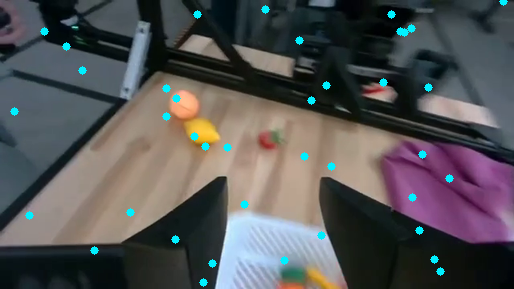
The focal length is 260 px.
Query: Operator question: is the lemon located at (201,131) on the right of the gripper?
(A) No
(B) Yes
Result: (A) No
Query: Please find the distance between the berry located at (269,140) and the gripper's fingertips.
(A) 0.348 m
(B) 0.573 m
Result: (A) 0.348 m
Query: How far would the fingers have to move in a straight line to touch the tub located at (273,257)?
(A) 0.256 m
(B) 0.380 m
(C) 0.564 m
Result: (A) 0.256 m
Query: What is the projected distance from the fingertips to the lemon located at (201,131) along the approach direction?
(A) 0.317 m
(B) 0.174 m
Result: (A) 0.317 m
